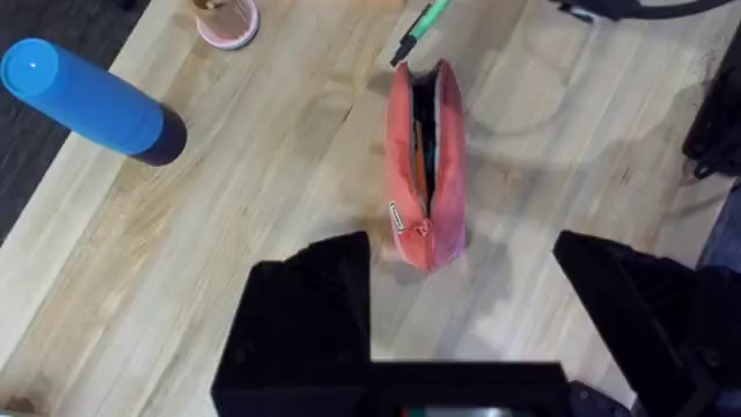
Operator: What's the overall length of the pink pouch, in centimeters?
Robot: around 22.4cm
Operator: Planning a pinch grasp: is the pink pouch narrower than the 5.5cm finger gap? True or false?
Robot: false
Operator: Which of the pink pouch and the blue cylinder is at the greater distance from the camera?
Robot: the pink pouch
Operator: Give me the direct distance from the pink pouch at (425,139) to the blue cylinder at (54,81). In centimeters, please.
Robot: around 34.6cm
